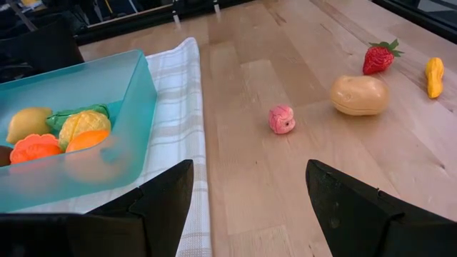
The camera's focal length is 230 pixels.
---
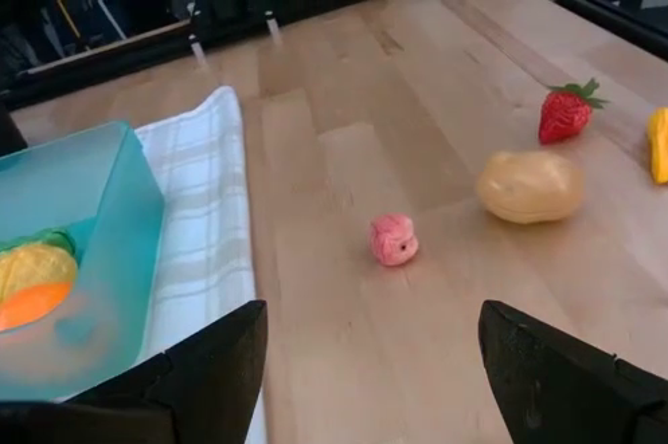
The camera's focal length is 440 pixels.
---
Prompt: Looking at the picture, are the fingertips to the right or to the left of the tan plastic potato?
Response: Left.

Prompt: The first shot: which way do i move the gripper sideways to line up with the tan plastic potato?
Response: Right.

